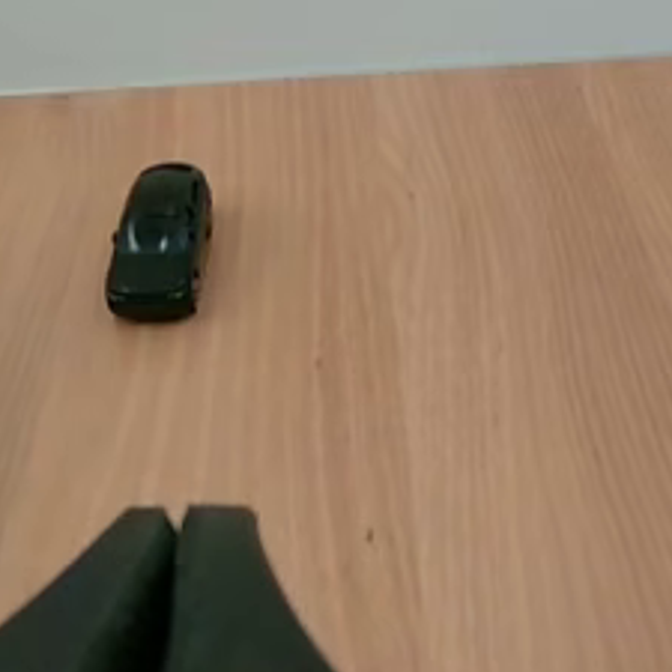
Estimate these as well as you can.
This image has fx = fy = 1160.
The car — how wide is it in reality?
29 millimetres
